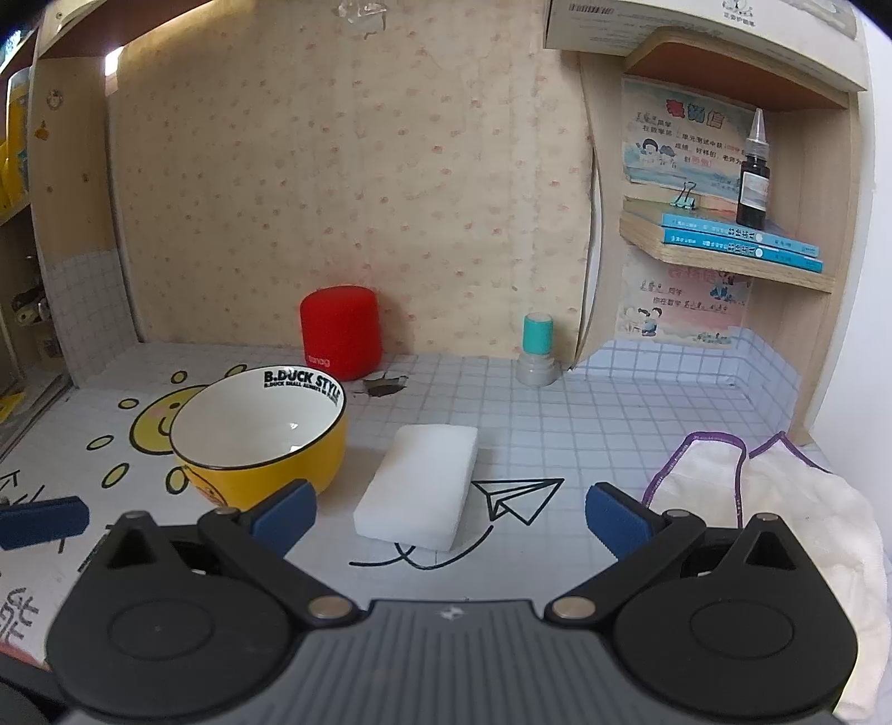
- What does the red speaker measure across, in mm? Roughly is fine. Digits only.
= 76
